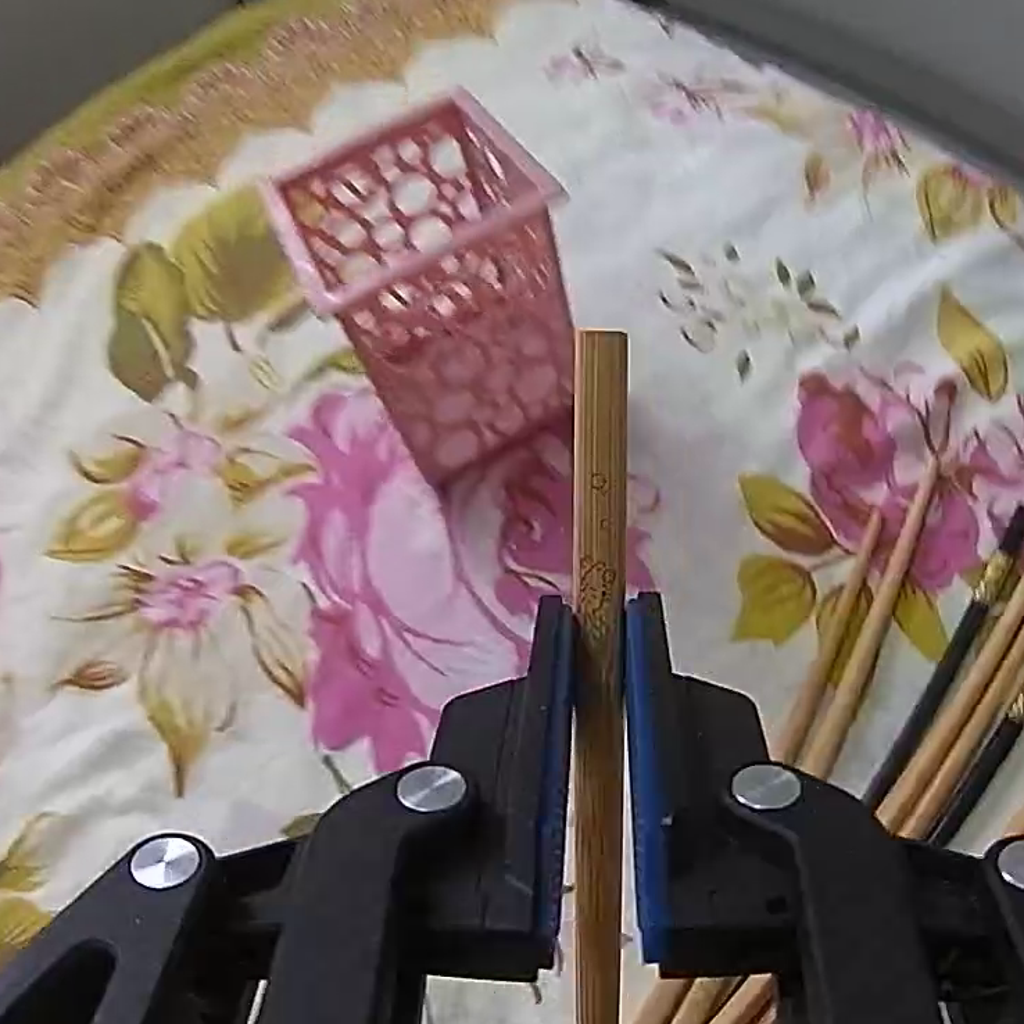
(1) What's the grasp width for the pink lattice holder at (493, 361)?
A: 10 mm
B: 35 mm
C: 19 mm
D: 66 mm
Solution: D
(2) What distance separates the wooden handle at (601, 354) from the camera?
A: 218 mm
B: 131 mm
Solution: B
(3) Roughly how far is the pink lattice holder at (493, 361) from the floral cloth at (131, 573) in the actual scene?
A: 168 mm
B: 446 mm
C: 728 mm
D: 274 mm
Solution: A
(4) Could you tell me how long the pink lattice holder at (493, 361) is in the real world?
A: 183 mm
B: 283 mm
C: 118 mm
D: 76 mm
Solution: C
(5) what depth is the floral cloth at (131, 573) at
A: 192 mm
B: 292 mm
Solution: B
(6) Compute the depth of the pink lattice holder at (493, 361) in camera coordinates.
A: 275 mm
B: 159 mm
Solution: A
